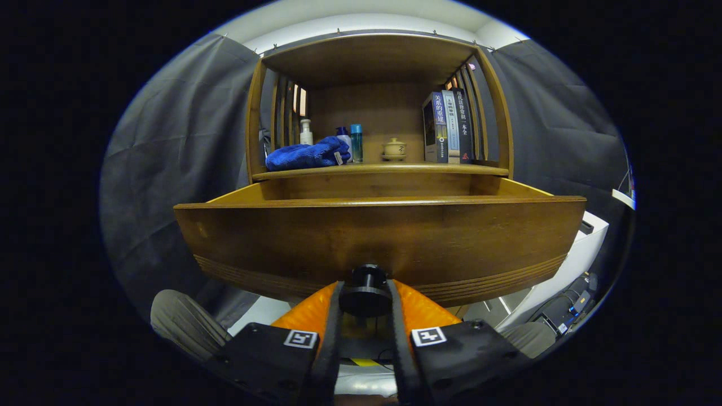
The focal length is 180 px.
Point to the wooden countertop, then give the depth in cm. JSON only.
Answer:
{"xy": [381, 168], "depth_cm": 33.2}

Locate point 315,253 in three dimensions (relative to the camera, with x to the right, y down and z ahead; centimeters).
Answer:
(-4.6, 4.5, 15.8)

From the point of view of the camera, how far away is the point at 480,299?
0.163 metres

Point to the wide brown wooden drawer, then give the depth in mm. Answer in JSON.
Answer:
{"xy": [378, 239], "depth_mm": 148}

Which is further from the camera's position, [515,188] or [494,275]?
[515,188]

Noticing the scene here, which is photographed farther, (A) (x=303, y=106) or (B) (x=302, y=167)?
(A) (x=303, y=106)

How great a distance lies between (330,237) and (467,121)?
0.542m

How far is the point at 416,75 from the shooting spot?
0.487m

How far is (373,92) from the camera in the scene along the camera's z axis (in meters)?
0.601

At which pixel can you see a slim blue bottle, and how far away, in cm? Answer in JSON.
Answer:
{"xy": [356, 143], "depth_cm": 59.9}

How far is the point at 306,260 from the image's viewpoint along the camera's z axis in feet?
0.532

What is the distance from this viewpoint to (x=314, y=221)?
0.481ft

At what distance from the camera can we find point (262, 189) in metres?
0.369

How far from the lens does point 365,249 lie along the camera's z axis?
0.152 meters

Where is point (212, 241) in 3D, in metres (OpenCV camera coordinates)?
(-0.197, 0.045, 0.172)

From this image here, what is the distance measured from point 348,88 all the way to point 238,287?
82.3 cm

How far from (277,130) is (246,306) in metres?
1.110

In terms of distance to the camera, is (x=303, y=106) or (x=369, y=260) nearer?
(x=369, y=260)

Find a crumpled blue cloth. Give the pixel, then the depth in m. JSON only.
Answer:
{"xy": [307, 155], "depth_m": 0.371}

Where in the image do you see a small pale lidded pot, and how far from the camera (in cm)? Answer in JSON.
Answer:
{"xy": [393, 149], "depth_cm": 58.4}

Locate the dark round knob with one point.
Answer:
(365, 292)

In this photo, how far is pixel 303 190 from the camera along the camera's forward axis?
0.443 meters

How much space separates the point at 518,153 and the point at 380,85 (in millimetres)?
923
